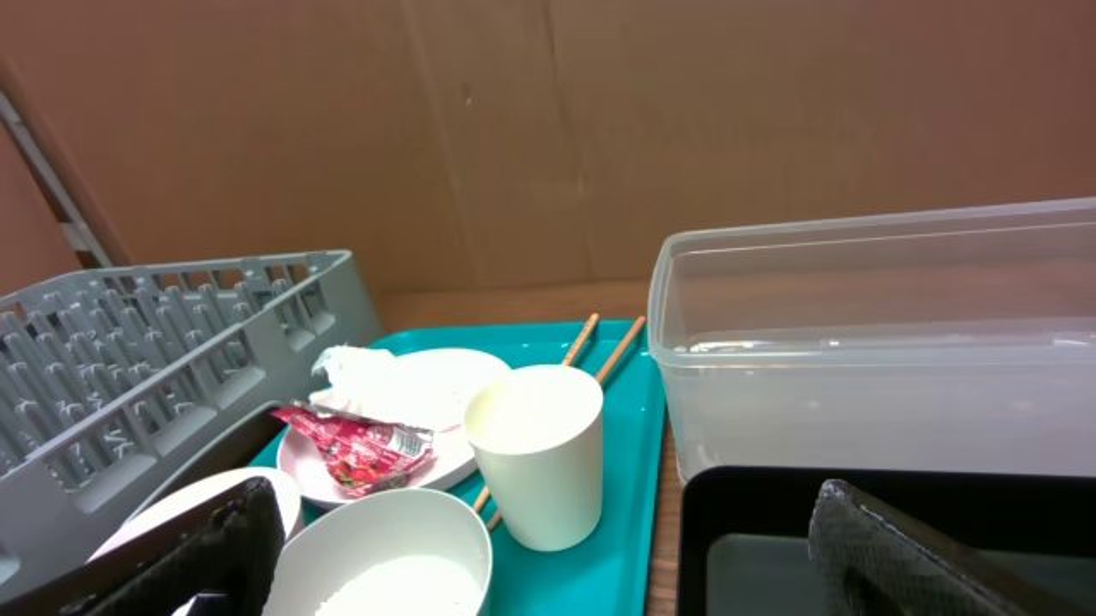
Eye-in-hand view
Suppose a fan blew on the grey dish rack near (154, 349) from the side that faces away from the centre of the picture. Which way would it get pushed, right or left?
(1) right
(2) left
1

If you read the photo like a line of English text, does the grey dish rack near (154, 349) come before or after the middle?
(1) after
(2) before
2

